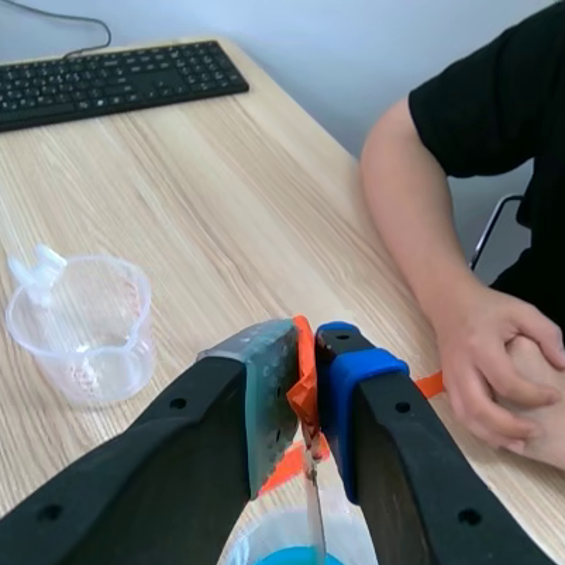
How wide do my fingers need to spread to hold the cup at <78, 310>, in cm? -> 9.2
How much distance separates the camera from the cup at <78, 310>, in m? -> 0.431
